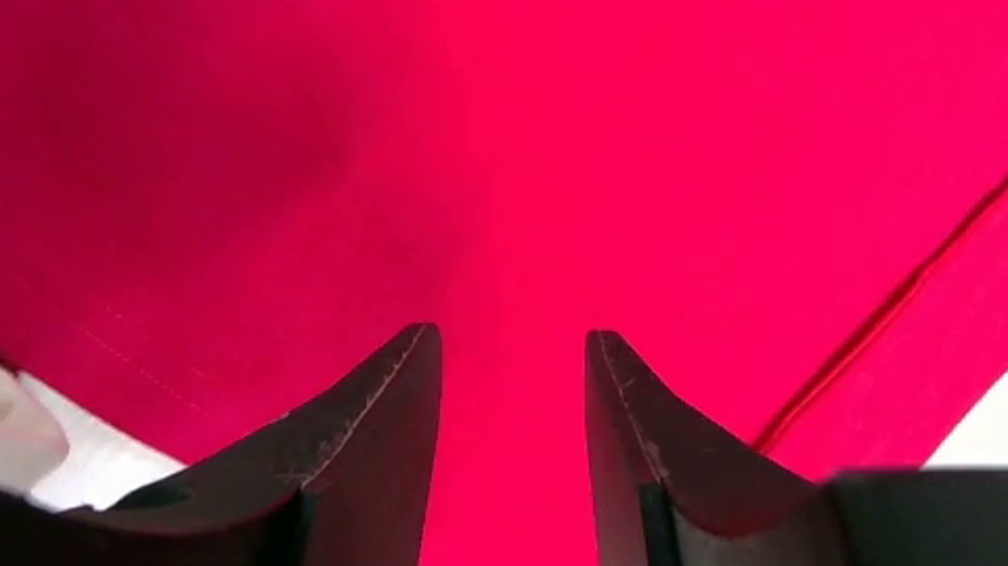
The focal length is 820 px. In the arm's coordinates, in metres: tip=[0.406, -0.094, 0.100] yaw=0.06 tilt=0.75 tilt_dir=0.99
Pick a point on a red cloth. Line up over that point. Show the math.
Red cloth: at (726, 49)
Spot straight below the gripper: (379, 240)
Gap right in the image ~ 0.107 m
Gap up in the image ~ 0.046 m
Image right, in the arm's axes = (cos(yaw), sin(yaw)) = (cos(0.06), sin(0.06)) = (0.998, 0.060)
Image up, in the arm's axes = (-sin(yaw), cos(yaw)) = (-0.060, 0.998)
Move = gap right * image right + gap up * image up = 0.107 * (0.998, 0.060) + 0.046 * (-0.060, 0.998) = (0.104, 0.052) m
Goal = tip + move = (0.406, -0.094) + (0.104, 0.052) = (0.510, -0.042) m
Distance to move = sqrt(0.104**2 + 0.052**2) = 0.116 m
Lined up before moving (within 0.02 m)? 0.116 >= 0.02, so no
